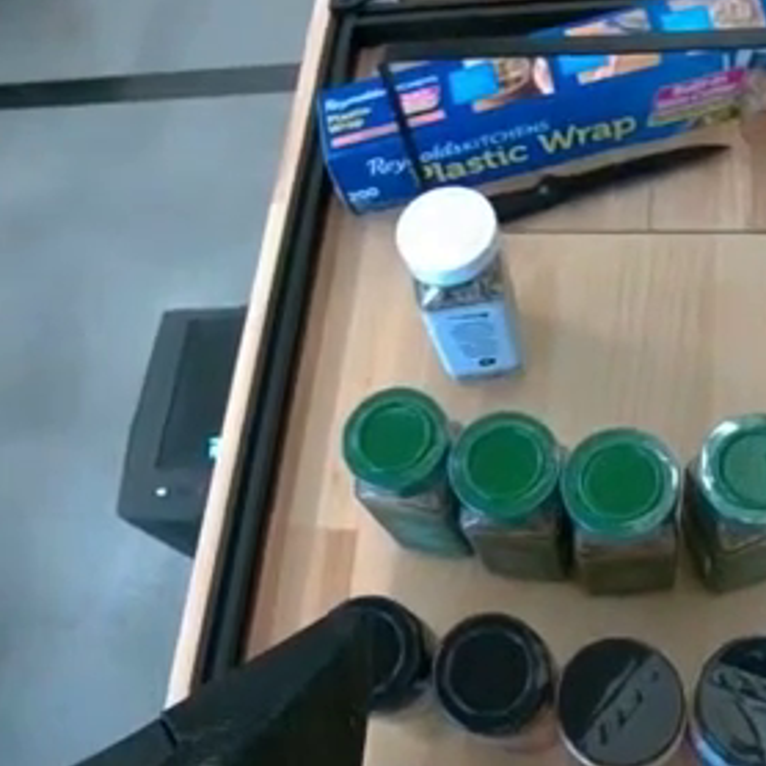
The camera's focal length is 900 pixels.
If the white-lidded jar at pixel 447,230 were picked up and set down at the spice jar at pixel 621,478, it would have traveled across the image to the right.
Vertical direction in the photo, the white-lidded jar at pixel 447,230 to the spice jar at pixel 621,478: down.
